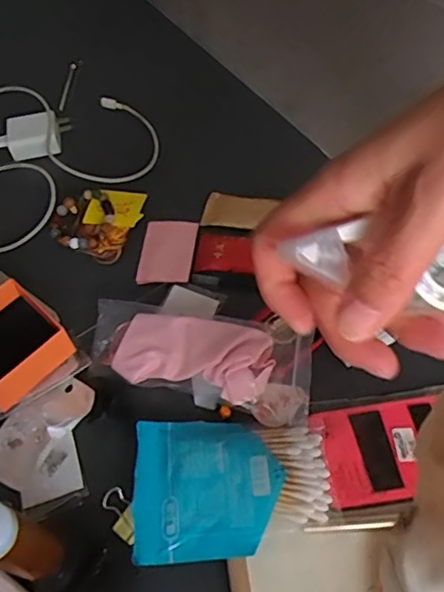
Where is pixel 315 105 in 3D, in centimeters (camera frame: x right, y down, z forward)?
(27.2, -55.8, 167.5)

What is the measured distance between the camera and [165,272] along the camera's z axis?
54.2cm

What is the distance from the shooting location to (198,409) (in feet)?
1.556

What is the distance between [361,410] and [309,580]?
0.131m

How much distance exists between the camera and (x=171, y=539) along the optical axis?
40.0 cm

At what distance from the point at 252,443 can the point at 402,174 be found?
0.933 feet

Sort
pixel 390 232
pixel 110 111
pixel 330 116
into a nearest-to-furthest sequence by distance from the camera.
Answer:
pixel 390 232, pixel 110 111, pixel 330 116

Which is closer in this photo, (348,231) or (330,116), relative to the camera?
(348,231)

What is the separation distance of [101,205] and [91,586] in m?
0.341

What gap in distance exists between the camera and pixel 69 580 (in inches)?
15.00

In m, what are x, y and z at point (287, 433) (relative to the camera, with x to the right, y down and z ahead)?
(0.050, 0.104, 0.449)

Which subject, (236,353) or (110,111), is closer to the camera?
(236,353)

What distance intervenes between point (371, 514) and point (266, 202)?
30.2 cm

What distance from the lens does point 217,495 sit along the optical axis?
1.368 ft

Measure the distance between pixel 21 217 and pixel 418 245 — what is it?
453mm

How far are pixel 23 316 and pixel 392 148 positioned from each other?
1.286ft

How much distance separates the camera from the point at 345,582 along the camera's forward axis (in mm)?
403

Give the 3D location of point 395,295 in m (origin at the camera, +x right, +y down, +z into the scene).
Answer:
(0.061, 0.000, 0.205)

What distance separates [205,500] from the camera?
415 mm

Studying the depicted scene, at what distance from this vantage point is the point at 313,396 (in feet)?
1.550

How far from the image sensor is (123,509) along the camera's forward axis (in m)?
0.428

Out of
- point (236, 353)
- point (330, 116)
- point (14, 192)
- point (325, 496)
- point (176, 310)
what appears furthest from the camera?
point (330, 116)

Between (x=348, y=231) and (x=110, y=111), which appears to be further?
(x=110, y=111)
